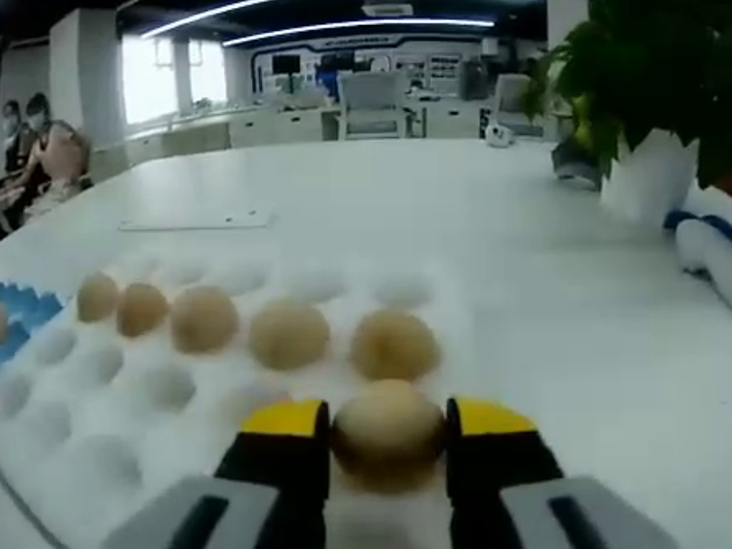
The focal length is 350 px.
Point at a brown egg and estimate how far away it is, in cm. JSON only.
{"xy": [393, 343], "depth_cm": 14.0}
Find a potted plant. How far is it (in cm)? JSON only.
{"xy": [665, 79], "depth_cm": 23.2}
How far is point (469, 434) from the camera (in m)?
0.080
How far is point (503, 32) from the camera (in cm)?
505.6
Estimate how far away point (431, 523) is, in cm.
9.2
